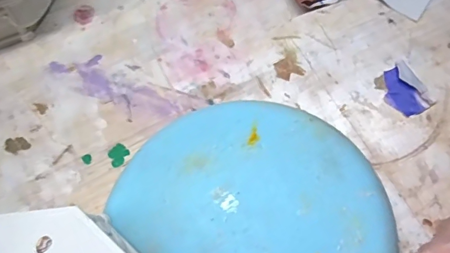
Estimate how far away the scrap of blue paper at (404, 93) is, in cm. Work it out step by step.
Opposite edges: (387, 70), (419, 114)
True span ≈ 4.0 cm
Span in pixels = √((419 − 387)² + (114 − 70)²) = 54 px
Focal length ≈ 420 px
Distance from the camera = focal length × true span ÷ span in pixels = 420 × 4.0 ÷ 54 = 31.1 cm
